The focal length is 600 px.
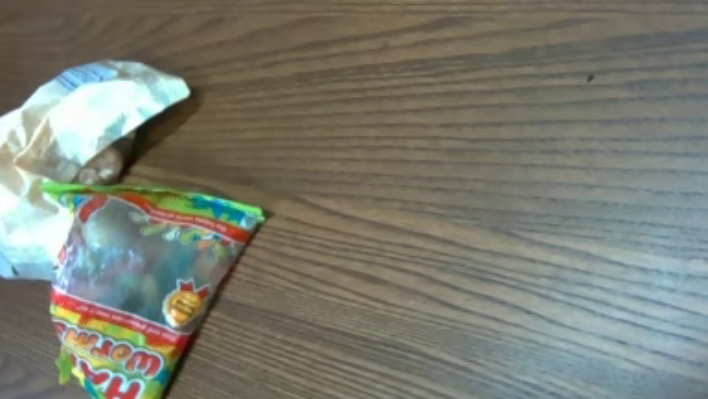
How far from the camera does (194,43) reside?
1.491 feet

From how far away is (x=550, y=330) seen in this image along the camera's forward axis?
0.282 metres

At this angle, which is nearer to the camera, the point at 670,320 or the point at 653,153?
the point at 670,320

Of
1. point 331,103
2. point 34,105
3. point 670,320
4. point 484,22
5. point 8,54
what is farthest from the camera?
point 8,54

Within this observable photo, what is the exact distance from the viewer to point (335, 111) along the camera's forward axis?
0.376 metres

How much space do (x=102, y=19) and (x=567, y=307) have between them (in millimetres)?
439

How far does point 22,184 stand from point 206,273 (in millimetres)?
164

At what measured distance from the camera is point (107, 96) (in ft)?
1.395

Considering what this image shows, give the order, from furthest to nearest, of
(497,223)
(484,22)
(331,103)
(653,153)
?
(331,103) > (484,22) > (497,223) > (653,153)

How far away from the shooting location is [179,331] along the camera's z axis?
0.377 metres

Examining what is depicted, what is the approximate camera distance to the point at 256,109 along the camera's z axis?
40.9cm

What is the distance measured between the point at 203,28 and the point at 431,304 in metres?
0.273

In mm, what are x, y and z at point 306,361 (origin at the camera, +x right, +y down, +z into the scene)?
(-26, 94, 345)

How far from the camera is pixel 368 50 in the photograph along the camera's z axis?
0.375 metres

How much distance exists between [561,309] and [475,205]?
0.234ft

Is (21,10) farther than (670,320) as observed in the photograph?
Yes

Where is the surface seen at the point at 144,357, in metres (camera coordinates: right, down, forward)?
(-0.127, 0.098, 0.376)

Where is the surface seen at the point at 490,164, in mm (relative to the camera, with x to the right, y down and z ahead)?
(74, -19, 317)

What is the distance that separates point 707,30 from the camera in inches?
10.93

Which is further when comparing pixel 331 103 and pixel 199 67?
pixel 199 67

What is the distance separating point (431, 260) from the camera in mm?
322

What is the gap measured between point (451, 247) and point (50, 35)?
0.423 metres

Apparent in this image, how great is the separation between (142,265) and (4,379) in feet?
0.631
